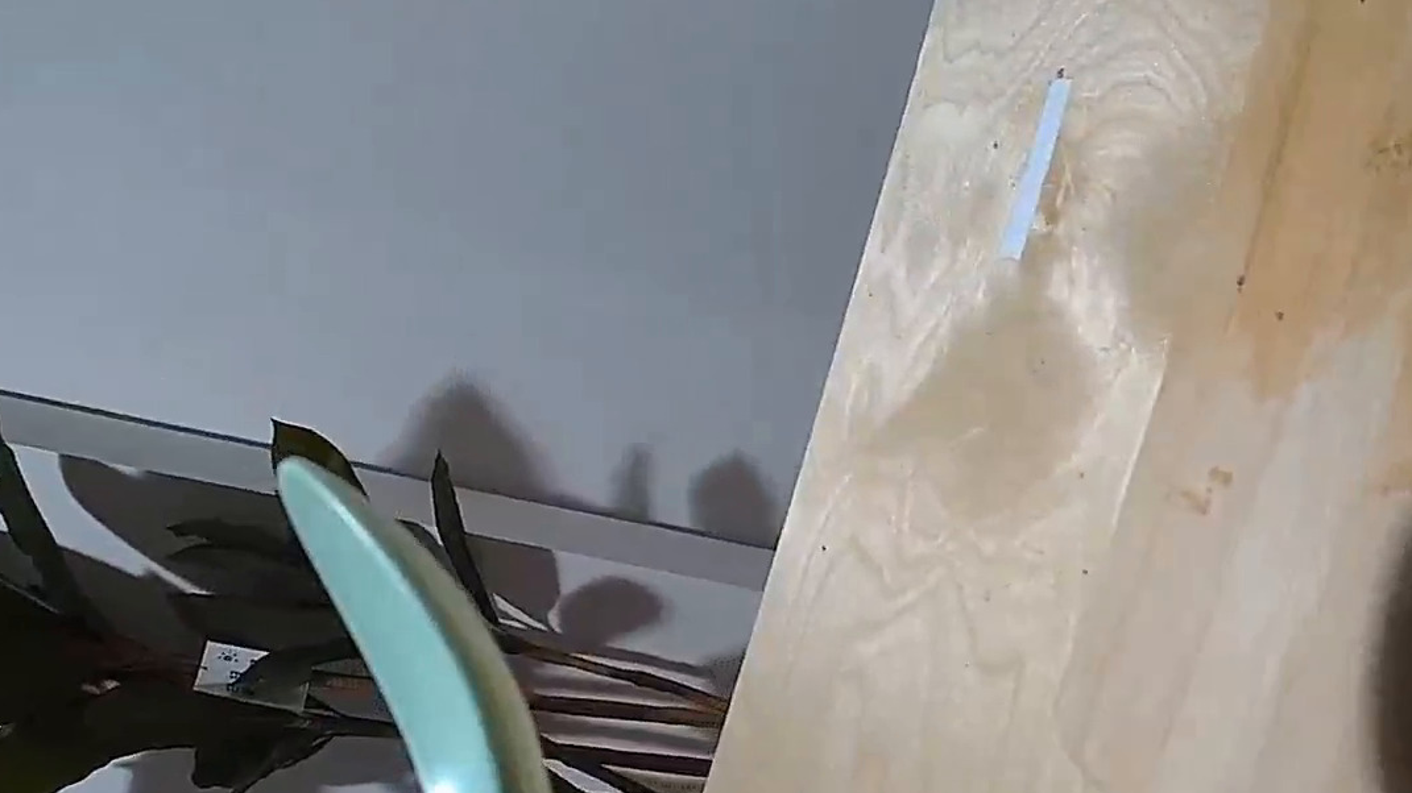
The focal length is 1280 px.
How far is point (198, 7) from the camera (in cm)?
157.8
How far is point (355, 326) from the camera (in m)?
1.707
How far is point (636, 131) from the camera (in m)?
1.645
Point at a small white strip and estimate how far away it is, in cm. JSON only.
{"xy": [1038, 162], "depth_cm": 30.0}
